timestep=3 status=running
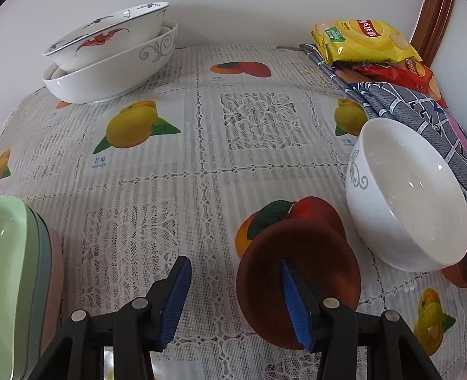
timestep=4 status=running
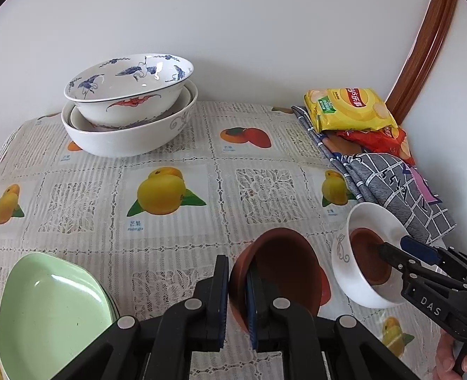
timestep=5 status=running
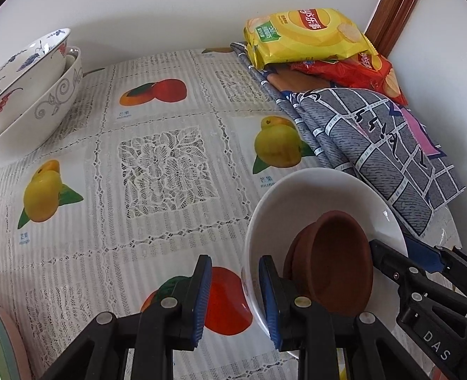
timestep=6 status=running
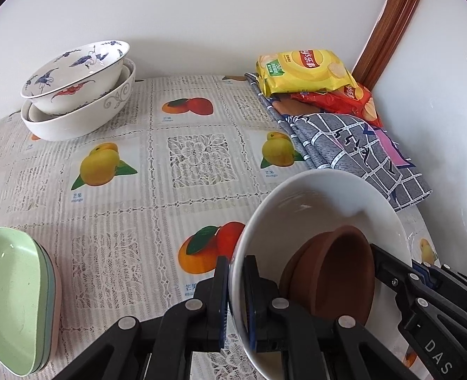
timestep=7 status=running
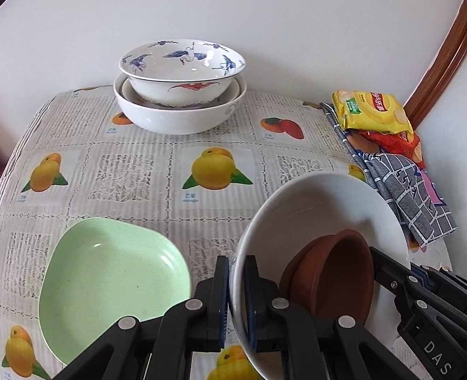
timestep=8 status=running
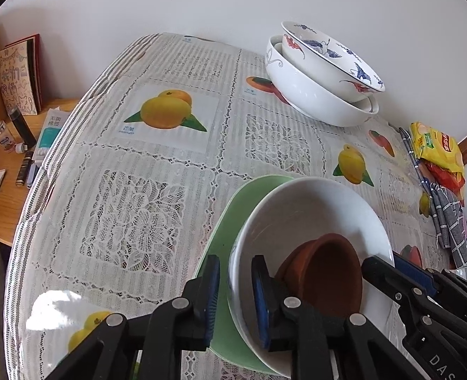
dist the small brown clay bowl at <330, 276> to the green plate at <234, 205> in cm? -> 8.1
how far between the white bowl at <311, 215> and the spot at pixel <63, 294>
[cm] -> 19.4
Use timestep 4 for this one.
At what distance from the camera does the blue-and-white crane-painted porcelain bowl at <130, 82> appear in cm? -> 30.2
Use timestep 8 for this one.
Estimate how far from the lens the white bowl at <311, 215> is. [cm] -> 13.9
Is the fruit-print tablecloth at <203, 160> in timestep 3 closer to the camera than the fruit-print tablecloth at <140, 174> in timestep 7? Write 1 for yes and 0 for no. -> 1
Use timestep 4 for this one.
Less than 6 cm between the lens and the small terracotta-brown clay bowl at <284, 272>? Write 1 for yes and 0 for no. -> 0
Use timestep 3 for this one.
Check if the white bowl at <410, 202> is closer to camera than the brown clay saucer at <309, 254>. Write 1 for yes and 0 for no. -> 0
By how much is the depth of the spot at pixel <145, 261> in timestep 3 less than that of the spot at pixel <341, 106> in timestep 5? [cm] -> 7.5
